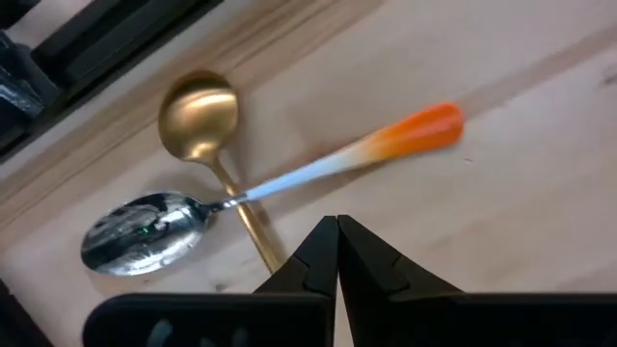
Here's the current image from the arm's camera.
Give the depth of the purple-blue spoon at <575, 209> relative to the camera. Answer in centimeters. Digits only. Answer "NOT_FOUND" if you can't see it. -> NOT_FOUND
Point to an orange-handled spoon, then give the depth in centimeters. Answer "NOT_FOUND" if you can't see it. -> <318, 171>, 13.4 cm
